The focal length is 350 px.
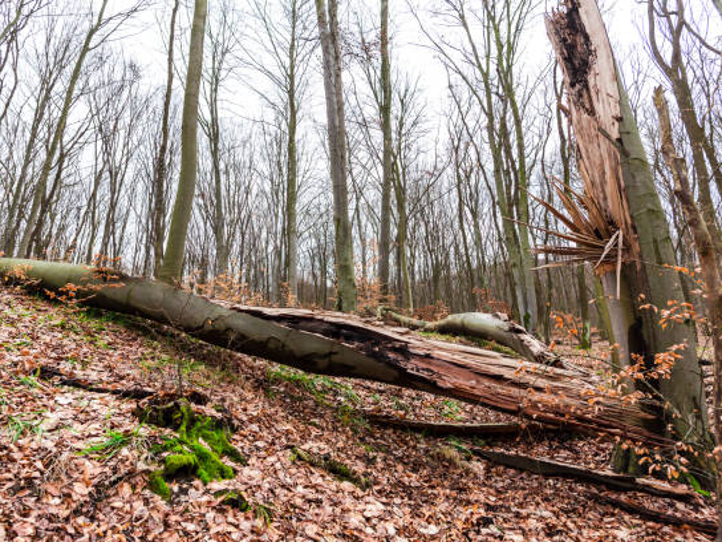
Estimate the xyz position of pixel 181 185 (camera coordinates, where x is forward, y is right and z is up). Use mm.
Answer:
(5158, -2711, 1287)

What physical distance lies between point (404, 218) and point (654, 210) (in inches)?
412

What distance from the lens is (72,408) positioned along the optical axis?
8.37 ft

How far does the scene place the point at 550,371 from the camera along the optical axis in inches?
154

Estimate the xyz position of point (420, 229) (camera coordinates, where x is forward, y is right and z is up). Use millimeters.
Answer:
(23030, 3814, 2722)

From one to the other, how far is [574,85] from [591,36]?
1.47ft

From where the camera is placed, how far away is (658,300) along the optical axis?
10.4ft

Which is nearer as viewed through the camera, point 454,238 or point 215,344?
point 215,344

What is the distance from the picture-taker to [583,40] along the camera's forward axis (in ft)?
12.1

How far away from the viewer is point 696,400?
10.0ft

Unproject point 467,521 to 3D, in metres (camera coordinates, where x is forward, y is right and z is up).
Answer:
(2.85, 0.85, -2.01)

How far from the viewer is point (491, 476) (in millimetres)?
3686

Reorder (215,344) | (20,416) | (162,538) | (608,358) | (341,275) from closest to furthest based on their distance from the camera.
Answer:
(162,538)
(20,416)
(215,344)
(341,275)
(608,358)

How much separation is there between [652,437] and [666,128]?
2.84m

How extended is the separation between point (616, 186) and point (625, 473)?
271 cm

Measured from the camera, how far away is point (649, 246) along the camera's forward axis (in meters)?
3.20

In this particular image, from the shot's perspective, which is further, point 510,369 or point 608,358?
point 608,358

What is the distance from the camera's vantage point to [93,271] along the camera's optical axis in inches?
184

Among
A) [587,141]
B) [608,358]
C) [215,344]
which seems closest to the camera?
[587,141]

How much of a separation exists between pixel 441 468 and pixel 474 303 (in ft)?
63.7

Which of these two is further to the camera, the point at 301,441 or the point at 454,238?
the point at 454,238

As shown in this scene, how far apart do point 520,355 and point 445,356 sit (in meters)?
3.04

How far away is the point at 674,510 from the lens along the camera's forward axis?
2958 mm
